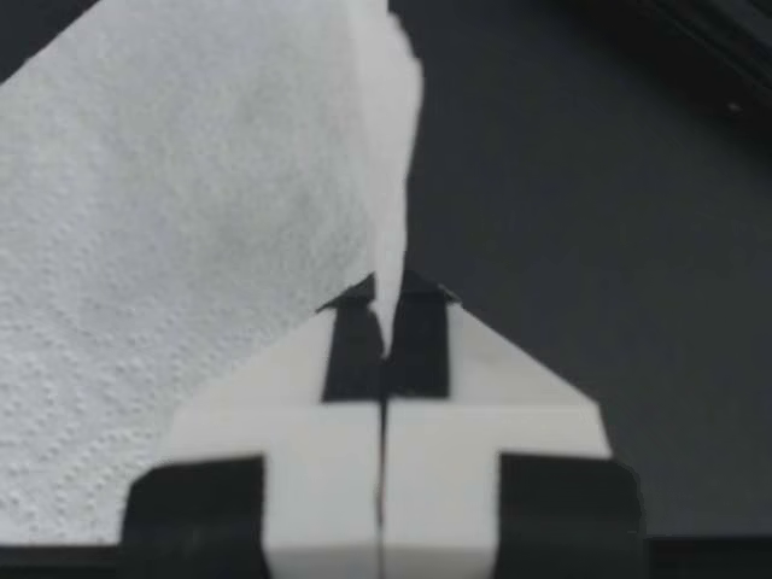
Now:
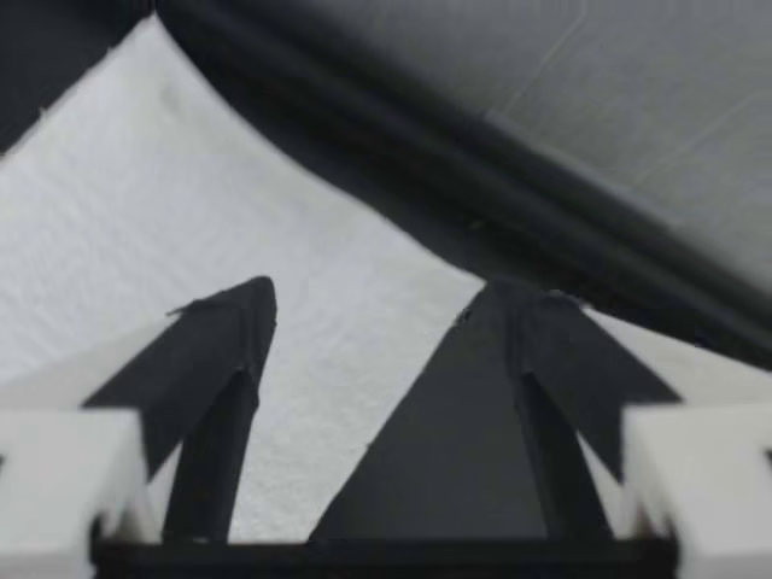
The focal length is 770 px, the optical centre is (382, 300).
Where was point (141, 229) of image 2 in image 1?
[296, 81]
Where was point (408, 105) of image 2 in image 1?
out of view
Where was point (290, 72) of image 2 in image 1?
out of view
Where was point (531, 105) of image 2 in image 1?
out of view
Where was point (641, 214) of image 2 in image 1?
out of view
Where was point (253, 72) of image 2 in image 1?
out of view
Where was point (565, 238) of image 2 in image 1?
out of view
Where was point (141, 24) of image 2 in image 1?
out of view
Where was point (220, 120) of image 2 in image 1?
out of view
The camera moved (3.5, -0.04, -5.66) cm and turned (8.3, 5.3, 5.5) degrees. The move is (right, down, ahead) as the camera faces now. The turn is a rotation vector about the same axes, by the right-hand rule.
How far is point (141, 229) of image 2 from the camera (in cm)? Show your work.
Same point in image 1: (296, 81)
Lens distortion: small
Without the rotation = (296, 81) rotated by (-8.3, -5.3, -5.5) degrees = (211, 207)
Parallax in x = 211 - 141 = 70 px
Pixels from centre = 211 - 382 = -171 px
Depth = (focal length * move right - pixels from centre * move ahead) / parallax = (770 * 3.5 - (-171) * (-5.66)) / 70 = (2695 - 967.86) / 70 = 1727.14 / 70 = 24.7 cm
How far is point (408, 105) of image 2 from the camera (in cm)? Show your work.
Same point in image 1: out of view, so can't triangulate
Estimated depth ~ 26.9 cm
